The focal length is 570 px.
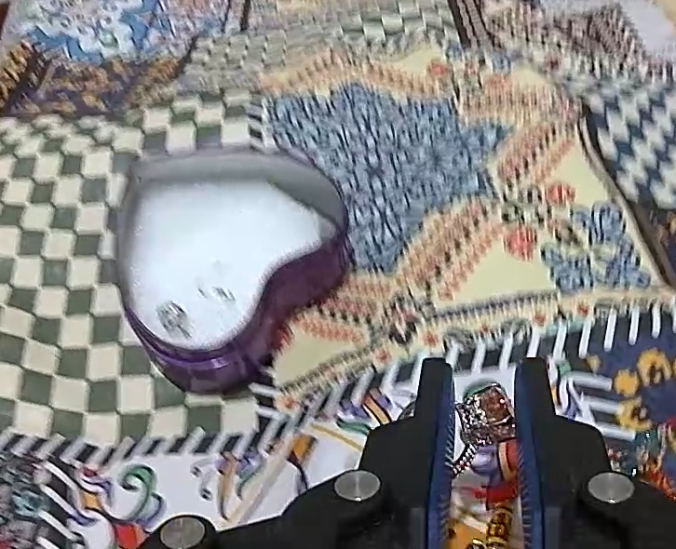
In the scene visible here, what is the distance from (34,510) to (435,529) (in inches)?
6.42

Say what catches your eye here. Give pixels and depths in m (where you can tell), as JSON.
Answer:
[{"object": "stone", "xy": [486, 421]}, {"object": "purple heart-shaped tin", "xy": [226, 267], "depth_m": 0.227}]

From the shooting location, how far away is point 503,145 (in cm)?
26.3

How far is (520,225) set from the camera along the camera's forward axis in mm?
224

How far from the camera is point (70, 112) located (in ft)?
1.016

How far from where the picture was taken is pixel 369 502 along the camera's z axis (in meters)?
0.081

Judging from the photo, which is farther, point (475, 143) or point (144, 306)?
point (475, 143)

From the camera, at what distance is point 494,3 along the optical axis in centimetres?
43.2

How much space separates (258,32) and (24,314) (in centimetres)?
30.8

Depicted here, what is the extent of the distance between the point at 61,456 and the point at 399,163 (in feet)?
0.686

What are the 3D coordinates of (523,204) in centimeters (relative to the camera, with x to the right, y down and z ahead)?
(7.9, -3.0, 23.4)

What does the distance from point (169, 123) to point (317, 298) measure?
0.131m

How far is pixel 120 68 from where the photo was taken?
0.384 m

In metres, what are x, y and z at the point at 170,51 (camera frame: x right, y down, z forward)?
(-0.139, -0.168, 0.415)

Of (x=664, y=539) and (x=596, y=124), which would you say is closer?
(x=664, y=539)

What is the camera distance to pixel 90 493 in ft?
0.616

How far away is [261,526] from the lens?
83 millimetres

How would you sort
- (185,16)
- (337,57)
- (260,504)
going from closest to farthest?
1. (260,504)
2. (337,57)
3. (185,16)
